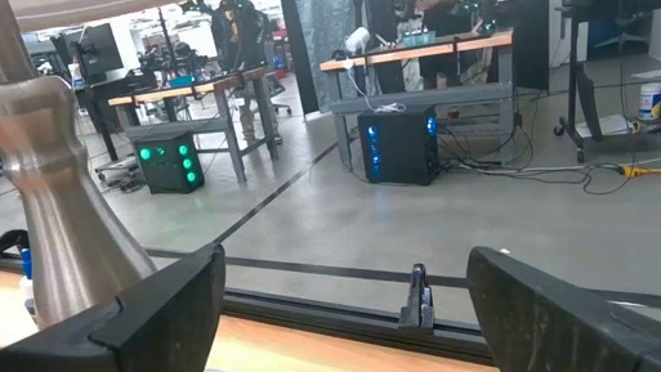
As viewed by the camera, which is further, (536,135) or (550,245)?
(536,135)

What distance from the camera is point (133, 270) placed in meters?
0.19

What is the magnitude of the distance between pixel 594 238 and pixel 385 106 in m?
1.32

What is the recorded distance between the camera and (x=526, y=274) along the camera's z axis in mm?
87

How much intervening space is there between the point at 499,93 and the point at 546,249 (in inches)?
39.18

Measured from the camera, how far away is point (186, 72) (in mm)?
3041

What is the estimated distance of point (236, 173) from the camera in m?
3.01

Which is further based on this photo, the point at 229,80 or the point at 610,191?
the point at 229,80

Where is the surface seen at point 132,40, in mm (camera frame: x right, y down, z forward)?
(-1671, -1222, 3467)

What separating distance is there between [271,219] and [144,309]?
2.19 metres

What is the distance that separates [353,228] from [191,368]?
6.271ft

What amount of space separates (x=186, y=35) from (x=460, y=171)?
7.574 feet

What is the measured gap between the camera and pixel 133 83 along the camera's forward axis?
312.5cm

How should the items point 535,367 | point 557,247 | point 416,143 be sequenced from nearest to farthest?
1. point 535,367
2. point 557,247
3. point 416,143

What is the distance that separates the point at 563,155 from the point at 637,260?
1.13m

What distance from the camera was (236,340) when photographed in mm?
381

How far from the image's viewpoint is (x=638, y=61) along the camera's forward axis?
3.54 meters

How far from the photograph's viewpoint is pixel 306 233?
201.6cm

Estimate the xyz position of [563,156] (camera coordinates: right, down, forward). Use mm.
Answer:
(1313, -165, 2418)

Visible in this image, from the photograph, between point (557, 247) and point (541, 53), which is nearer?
point (557, 247)

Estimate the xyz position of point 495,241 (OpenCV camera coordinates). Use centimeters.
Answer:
(65.4, 22.2, 168.3)

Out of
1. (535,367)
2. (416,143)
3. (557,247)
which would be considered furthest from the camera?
(416,143)

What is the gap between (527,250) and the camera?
1590 millimetres
